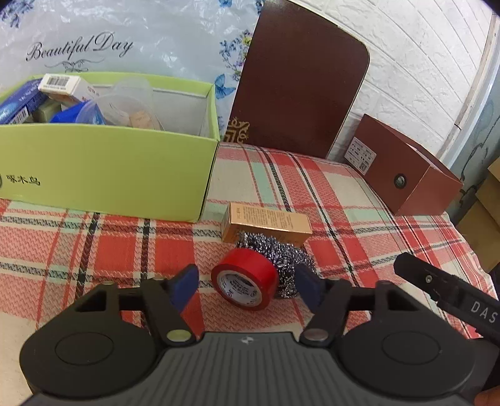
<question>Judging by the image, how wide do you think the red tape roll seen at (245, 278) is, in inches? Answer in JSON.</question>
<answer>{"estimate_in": 1.7}</answer>
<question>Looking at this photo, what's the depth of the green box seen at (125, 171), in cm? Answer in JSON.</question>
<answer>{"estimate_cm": 15.5}</answer>
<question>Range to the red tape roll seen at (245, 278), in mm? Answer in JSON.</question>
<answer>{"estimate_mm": 149}</answer>
